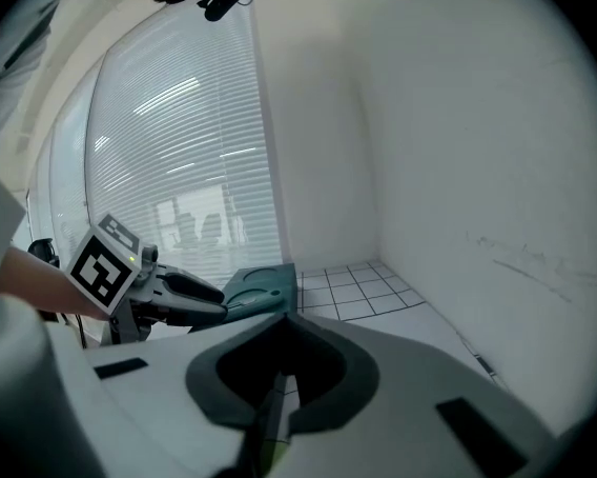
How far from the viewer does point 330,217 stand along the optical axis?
0.441 metres

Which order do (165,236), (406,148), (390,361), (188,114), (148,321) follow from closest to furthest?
(390,361) → (148,321) → (406,148) → (188,114) → (165,236)

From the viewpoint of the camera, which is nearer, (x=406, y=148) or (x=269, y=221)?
(x=406, y=148)

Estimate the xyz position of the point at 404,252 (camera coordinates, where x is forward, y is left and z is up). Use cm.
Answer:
(33.0, -24.2, -3.0)

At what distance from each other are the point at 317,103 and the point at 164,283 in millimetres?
540

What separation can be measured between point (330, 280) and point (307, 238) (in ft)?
0.441

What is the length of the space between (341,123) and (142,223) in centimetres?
78.9

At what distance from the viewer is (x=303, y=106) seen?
375 mm

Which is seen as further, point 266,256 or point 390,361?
point 266,256

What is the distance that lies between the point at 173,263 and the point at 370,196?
712 millimetres

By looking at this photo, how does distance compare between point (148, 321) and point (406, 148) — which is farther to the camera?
point (406, 148)

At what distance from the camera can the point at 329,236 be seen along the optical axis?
452 millimetres

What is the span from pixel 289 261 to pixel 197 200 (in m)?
0.360

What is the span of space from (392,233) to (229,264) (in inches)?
19.41

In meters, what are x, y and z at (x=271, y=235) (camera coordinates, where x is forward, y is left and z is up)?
(0.474, 0.081, 0.011)

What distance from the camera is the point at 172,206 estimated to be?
454 millimetres

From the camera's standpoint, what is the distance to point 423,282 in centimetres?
26.8

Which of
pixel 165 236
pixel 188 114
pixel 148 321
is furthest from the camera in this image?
pixel 165 236

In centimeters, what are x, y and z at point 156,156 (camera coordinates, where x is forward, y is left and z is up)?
(41.1, 51.4, 30.3)

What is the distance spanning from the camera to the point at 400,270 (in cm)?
34.6

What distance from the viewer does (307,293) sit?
358 mm

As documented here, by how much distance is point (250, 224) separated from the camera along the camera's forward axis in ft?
1.537

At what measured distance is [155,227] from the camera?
0.469 meters
